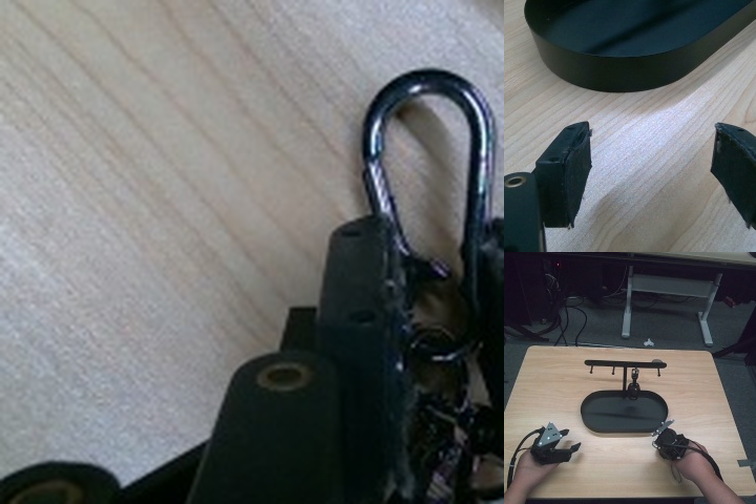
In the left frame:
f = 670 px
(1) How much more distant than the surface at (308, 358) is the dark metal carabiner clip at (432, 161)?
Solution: 35 mm
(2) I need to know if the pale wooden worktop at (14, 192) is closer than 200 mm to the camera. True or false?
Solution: true
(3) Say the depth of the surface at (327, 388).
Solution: 70 mm
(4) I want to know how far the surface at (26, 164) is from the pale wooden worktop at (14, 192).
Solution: 5 mm
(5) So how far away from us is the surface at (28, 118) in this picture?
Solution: 112 mm
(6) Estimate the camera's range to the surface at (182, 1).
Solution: 112 mm
